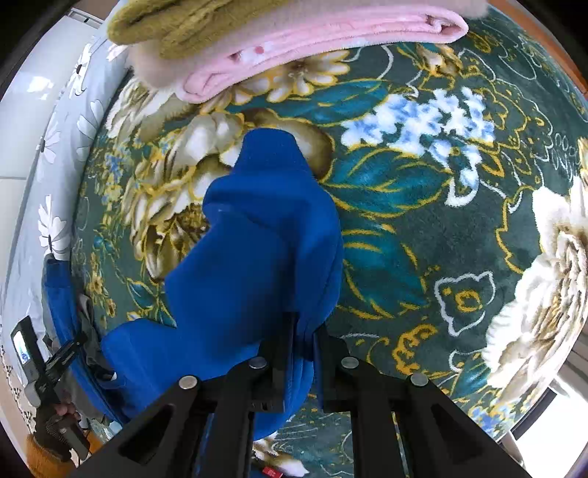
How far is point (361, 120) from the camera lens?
144 millimetres

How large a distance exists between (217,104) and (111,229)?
0.712 ft

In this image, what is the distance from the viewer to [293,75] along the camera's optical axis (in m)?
0.15

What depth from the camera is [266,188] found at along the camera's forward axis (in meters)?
0.13

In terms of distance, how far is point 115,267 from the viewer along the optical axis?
235 mm

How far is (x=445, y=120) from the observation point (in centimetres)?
12.3

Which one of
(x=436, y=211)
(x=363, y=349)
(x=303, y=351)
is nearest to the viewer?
(x=303, y=351)

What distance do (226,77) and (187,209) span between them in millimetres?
136

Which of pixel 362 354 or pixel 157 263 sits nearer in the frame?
pixel 362 354

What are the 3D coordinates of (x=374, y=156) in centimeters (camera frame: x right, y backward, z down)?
(5.5, -14.5, -7.3)

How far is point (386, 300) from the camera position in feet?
0.49

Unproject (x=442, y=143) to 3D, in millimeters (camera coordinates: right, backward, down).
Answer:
(107, -128, -85)

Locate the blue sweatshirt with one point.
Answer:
(254, 257)

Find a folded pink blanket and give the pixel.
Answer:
[312,48]

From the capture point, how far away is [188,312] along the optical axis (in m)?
0.11

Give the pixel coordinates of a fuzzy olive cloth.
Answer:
(176, 26)

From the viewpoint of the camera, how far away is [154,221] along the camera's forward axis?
20.4cm

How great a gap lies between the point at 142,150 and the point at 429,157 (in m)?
0.30

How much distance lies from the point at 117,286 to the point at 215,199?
234 millimetres
